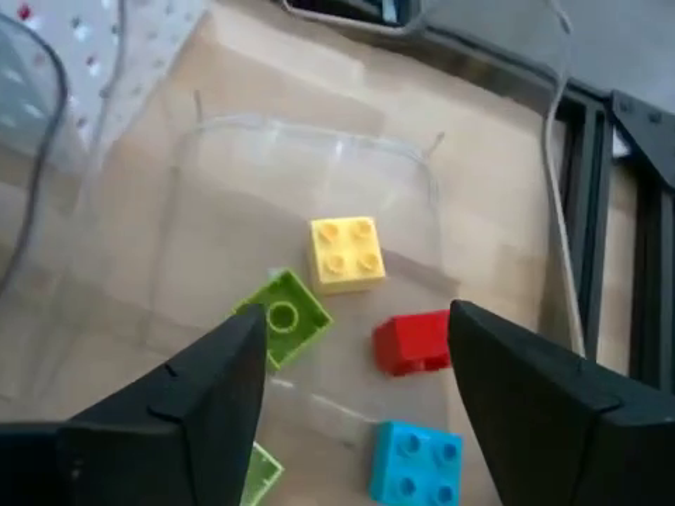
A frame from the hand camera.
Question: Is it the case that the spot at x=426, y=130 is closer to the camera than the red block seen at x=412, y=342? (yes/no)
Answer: No

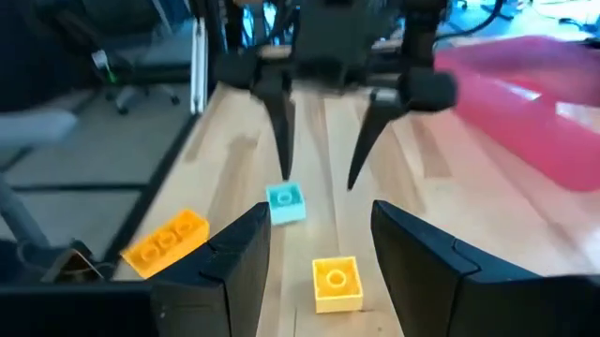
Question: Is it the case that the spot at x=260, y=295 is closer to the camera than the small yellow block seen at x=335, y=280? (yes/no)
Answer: Yes

